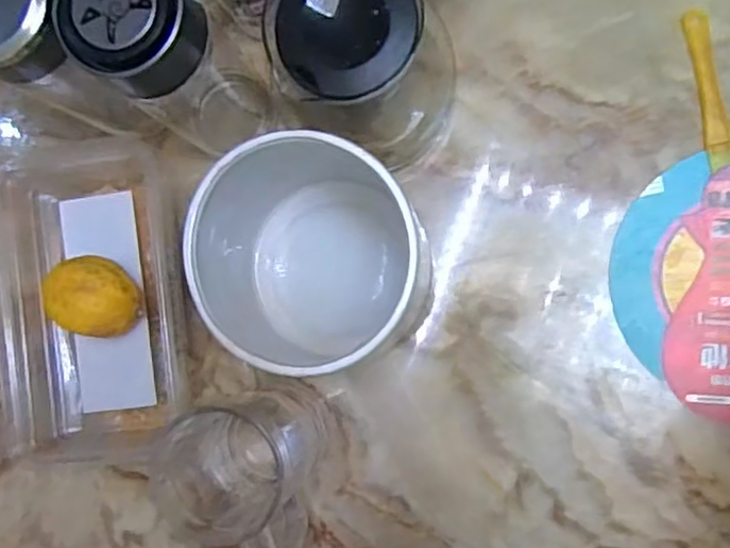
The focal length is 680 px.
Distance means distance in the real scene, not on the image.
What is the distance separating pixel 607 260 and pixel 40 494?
0.458 m

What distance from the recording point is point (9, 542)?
52.8 centimetres

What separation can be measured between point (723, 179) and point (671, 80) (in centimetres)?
7.7

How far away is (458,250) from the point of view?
19.00 inches

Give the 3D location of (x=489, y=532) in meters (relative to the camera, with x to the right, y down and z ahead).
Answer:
(0.089, 0.184, 0.472)

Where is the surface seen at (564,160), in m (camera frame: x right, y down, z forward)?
(0.141, -0.079, 0.484)

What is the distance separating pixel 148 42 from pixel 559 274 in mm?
300

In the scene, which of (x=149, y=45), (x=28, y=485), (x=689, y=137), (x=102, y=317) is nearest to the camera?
(x=149, y=45)

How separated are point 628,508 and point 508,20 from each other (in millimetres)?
351

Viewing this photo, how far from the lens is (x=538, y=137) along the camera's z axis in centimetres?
48.7

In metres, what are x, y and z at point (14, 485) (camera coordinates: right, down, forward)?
(-0.273, 0.165, 0.526)

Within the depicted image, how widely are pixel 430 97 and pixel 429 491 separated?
0.283 meters

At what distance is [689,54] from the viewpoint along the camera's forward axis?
0.476m

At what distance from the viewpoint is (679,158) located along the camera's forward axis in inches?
18.63

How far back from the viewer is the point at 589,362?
0.472 m

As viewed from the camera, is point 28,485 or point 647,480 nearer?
point 647,480

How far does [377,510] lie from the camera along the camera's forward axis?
0.485 metres

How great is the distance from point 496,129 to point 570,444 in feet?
0.748

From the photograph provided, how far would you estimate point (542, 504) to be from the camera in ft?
1.543

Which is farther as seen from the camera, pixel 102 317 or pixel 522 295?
pixel 522 295

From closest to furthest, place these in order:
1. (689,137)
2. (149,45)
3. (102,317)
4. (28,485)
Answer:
(149,45)
(102,317)
(689,137)
(28,485)

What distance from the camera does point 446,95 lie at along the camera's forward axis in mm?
499
